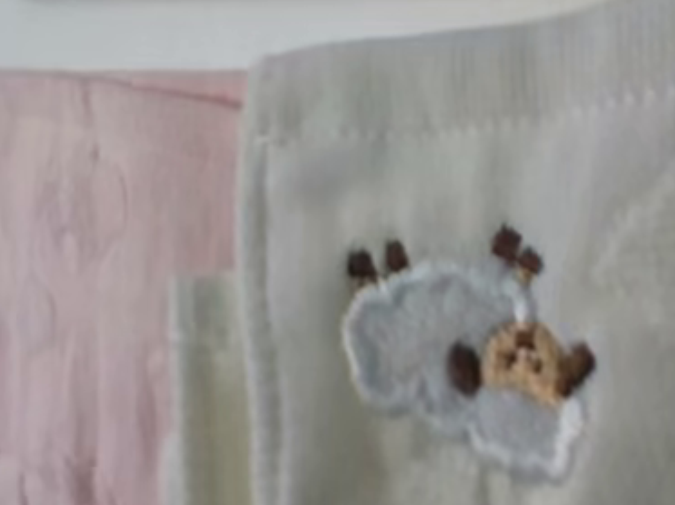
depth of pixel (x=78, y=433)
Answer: about 32.6 centimeters
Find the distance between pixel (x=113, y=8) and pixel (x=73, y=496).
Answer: about 14.1 centimeters
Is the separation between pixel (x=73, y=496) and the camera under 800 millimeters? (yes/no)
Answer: yes
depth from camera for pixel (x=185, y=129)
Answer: about 26.7 centimeters
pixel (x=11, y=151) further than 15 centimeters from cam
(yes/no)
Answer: yes
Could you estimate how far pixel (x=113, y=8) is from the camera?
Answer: about 28.9 centimeters
